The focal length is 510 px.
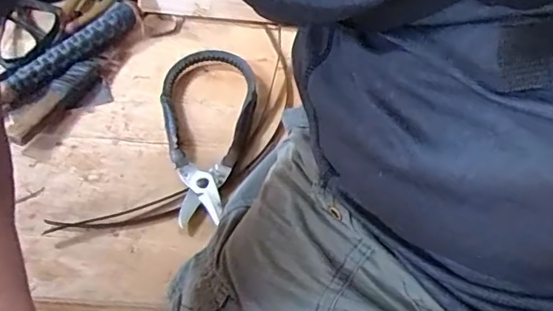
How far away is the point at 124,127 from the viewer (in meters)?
0.52

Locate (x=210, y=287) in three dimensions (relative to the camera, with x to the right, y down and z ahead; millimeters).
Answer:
(-44, 87, 338)

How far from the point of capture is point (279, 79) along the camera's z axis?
0.57 meters

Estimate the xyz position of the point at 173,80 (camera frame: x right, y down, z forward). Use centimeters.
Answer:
(-11.1, -8.1, 55.2)

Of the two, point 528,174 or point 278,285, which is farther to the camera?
point 278,285

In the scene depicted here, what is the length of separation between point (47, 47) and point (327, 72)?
1.338 ft

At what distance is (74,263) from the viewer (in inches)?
16.83

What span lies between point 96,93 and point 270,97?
0.19 metres

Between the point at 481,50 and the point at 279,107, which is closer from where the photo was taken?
the point at 481,50

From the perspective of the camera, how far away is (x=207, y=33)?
0.62 m

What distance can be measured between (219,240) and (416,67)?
220mm

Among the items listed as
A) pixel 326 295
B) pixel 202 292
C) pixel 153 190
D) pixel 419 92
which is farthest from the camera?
pixel 153 190

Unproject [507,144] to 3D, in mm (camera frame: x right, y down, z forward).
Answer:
(90, -4, 199)

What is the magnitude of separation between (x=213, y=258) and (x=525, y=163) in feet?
0.74

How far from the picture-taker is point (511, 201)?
7.92 inches

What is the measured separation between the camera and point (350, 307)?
11.72 inches

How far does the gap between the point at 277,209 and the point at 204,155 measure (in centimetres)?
17.2

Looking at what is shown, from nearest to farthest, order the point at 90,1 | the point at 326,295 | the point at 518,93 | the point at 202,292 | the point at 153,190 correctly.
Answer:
the point at 518,93 < the point at 326,295 < the point at 202,292 < the point at 153,190 < the point at 90,1

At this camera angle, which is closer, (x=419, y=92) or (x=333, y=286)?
(x=419, y=92)

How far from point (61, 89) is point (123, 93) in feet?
0.20

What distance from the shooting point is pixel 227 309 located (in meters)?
0.32

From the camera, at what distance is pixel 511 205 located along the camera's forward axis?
0.20m

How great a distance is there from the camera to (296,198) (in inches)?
13.40
